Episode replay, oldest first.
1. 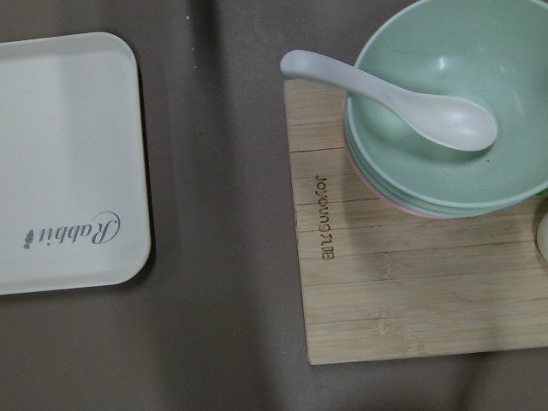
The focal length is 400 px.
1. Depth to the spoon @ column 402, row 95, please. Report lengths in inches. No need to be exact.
Around 10 inches.
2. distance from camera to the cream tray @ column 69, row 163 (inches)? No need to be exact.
The depth is 14 inches.
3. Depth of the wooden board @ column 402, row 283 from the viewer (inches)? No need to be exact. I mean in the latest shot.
About 13 inches from the camera.
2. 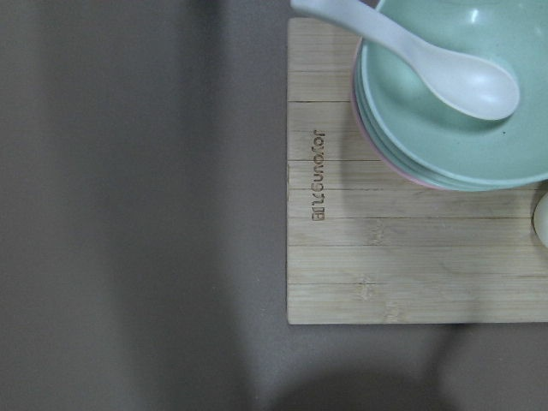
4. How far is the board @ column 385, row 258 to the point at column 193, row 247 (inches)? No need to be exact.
Roughly 6 inches in a straight line.
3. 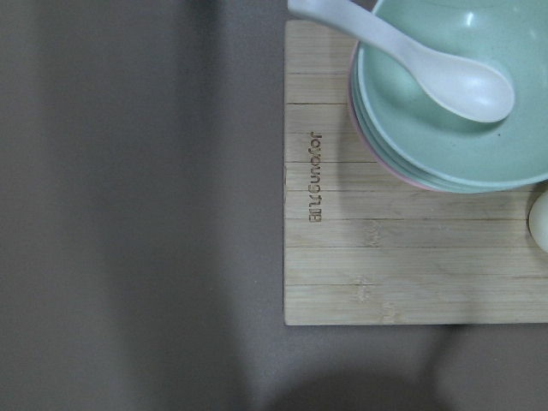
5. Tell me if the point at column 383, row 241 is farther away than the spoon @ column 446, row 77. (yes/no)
yes
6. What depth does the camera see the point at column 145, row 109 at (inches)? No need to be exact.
Approximately 13 inches.
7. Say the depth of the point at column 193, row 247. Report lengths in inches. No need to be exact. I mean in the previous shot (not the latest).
Roughly 13 inches from the viewpoint.
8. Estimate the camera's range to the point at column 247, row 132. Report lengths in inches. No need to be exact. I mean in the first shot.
Depth: 14 inches.
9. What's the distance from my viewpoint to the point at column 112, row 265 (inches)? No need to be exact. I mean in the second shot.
Roughly 13 inches.
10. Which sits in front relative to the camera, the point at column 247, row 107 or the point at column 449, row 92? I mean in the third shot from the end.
The point at column 449, row 92 is nearer.
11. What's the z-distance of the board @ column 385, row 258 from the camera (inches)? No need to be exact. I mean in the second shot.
Somewhere near 13 inches.
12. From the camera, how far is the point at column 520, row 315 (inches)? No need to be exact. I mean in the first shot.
About 13 inches from the camera.
